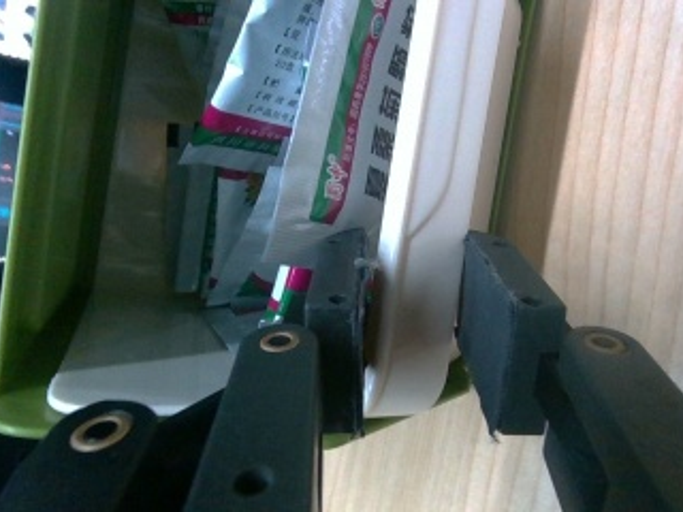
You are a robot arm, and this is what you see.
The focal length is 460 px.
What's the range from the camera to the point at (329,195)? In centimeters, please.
10.2
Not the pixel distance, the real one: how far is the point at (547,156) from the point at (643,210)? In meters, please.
0.036
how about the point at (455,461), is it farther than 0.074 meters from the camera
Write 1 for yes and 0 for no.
1
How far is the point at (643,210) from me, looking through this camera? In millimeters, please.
106
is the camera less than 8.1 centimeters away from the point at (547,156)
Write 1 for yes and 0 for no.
0
